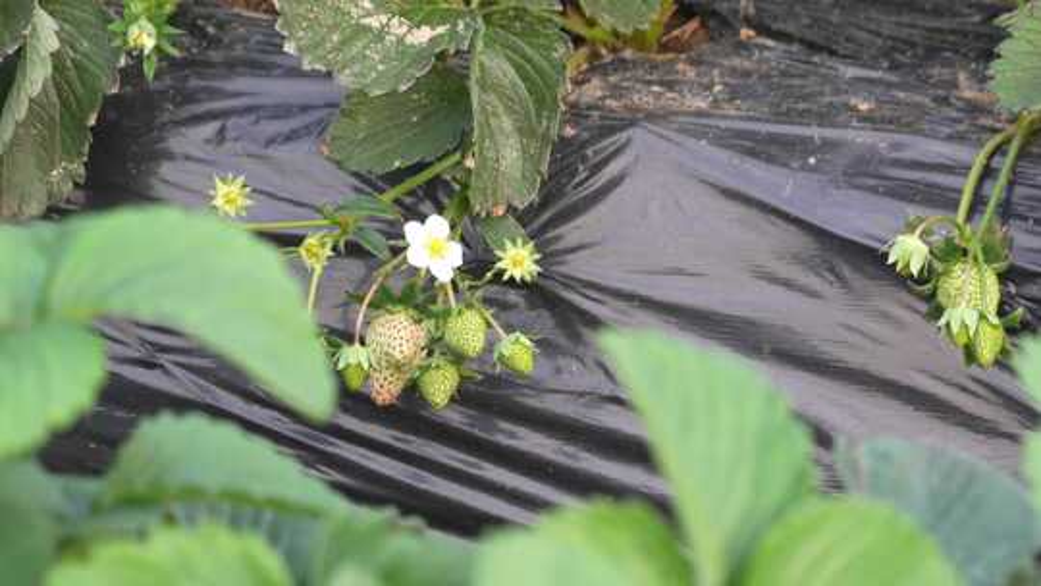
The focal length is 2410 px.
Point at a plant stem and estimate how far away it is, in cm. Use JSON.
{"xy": [384, 197], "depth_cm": 92.3}
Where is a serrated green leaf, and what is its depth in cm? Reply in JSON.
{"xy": [197, 293], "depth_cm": 46.9}
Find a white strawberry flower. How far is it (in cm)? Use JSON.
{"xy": [432, 247], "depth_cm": 88.7}
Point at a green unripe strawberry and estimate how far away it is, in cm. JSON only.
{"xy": [968, 288], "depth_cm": 85.3}
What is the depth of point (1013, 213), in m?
0.91
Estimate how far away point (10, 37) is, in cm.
91.3
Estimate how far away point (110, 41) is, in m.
0.96
